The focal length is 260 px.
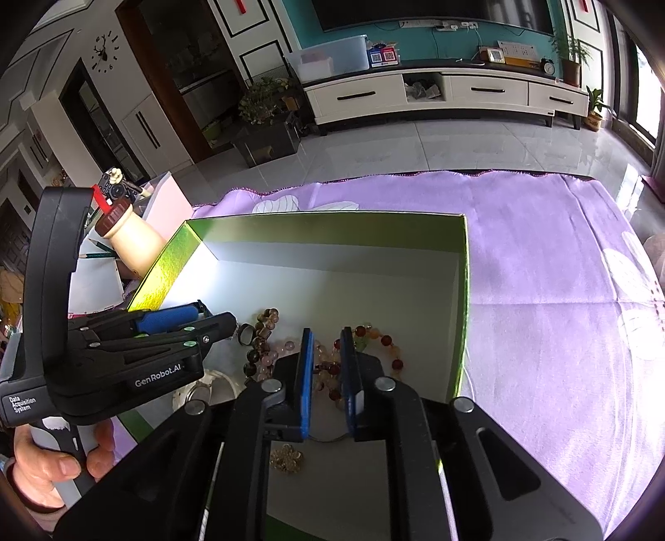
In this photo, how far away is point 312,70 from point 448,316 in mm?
1630

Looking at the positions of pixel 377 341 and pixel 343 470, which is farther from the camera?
pixel 377 341

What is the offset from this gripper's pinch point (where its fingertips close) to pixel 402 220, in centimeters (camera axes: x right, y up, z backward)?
(4.8, 7.0, -3.4)

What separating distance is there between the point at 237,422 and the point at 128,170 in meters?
4.065

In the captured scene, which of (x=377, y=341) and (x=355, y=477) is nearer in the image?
(x=355, y=477)

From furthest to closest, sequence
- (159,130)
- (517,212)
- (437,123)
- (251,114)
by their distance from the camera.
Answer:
(159,130) → (251,114) → (437,123) → (517,212)

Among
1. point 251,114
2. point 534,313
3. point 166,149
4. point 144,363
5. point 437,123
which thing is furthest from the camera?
point 166,149

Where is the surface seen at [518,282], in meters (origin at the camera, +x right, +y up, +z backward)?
(0.164, -0.010, -0.177)

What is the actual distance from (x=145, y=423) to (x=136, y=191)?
341 mm

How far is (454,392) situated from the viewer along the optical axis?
9.0 centimetres

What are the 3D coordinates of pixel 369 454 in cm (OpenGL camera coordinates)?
(2.7, -12.1, -13.5)

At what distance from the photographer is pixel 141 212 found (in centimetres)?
32.7

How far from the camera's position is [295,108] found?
1496mm

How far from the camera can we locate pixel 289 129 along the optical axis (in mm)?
1417

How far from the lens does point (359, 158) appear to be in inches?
49.68

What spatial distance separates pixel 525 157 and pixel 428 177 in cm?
118.4

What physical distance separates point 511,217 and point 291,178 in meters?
1.266

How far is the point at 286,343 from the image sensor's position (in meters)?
0.201

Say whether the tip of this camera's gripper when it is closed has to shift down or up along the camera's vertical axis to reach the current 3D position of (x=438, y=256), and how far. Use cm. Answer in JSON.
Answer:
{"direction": "up", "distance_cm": 4.7}

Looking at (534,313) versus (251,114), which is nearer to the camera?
(534,313)

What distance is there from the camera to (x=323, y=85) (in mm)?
1260

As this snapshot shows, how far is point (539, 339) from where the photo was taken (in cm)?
14.2

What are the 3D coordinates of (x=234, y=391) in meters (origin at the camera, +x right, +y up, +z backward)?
(-0.071, -0.091, -0.168)

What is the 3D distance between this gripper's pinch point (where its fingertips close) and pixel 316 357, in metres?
0.066

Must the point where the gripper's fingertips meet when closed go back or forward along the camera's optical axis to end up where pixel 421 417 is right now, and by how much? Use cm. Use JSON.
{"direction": "back", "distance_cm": 6.9}

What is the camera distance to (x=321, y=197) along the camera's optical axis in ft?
1.077

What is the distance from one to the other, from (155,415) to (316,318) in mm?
205
